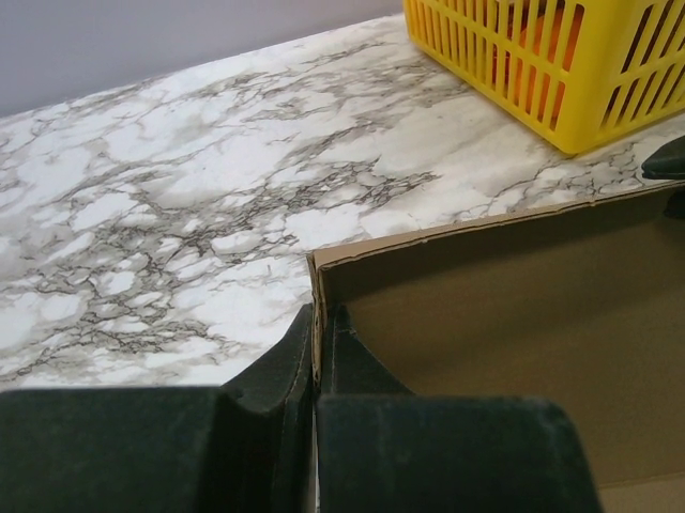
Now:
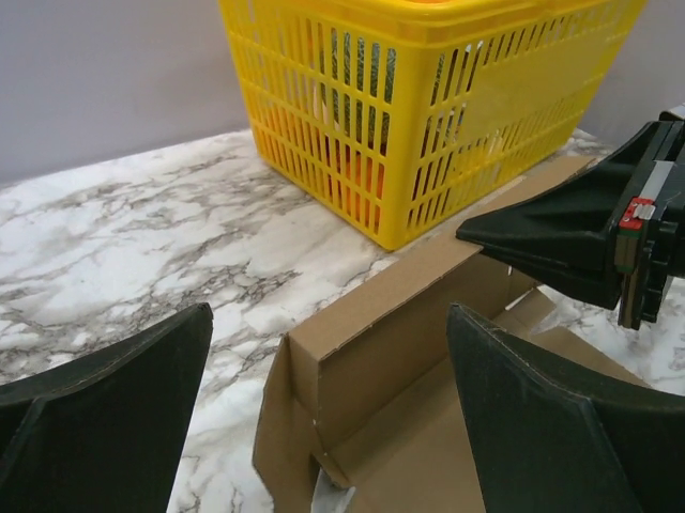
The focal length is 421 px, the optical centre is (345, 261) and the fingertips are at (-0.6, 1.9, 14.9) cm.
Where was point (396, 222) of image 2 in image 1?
[586, 113]
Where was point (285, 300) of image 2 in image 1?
[414, 207]
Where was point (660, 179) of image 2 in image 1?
out of view
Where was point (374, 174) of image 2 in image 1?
[563, 31]
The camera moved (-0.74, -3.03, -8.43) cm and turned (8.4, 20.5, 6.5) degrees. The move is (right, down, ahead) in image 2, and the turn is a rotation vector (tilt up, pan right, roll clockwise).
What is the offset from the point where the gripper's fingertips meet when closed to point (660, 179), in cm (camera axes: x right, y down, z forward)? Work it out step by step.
Same point in image 1: out of view, so can't triangulate
Depth by eye ~ 18.6 cm
Right of the camera ~ 14.2 cm
Down from the camera ~ -3.7 cm
From the fingertips = (right, down, depth) - fingertips = (14.2, -3.7, 18.6) - (-0.6, 1.9, 14.9) = (14.8, -5.6, 3.7) cm
Between the fingers? no
